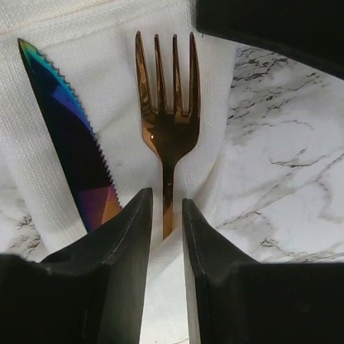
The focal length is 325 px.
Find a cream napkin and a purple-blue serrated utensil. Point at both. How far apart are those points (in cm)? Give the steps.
Cream napkin: pixel (119, 12), depth ≈ 10.8 cm
Purple-blue serrated utensil: pixel (69, 140), depth ≈ 12.8 cm
Difference in the image plane ≈ 4.7 cm
Depth difference = 12.8 - 10.8 = 2.0 cm
Distance = √(difference in the image plane² + depth difference²) = √(4.7² + 2.0²) = 5.1 cm
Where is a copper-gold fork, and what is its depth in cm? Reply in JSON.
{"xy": [169, 121], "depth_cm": 13.3}
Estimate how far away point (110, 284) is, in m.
0.07
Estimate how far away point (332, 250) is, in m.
0.25
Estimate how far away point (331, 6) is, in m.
0.08
